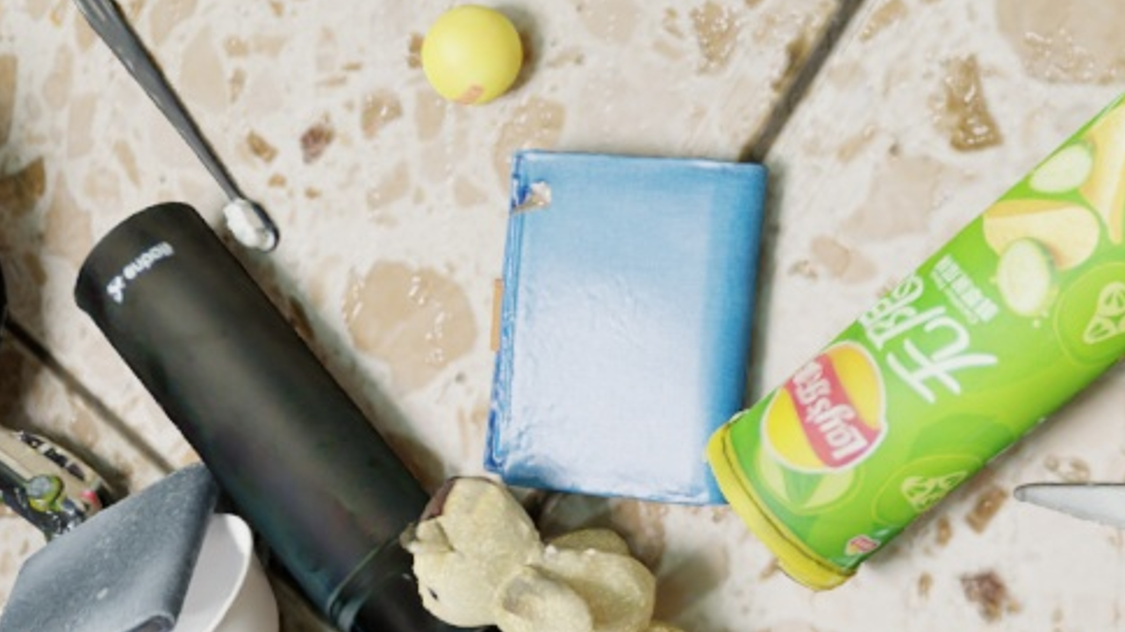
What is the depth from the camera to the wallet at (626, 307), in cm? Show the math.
Edges: (641, 157), (608, 497)
Actual span parallel to the image plane ≈ 13.2 cm
Span in the image = √((641 - 608)² + (497 - 157)²) = 342 px
Focal length ≈ 2130 px
Depth = focal length × actual span / span in the image = 2130 × 13.2 / 342 = 82.2 cm
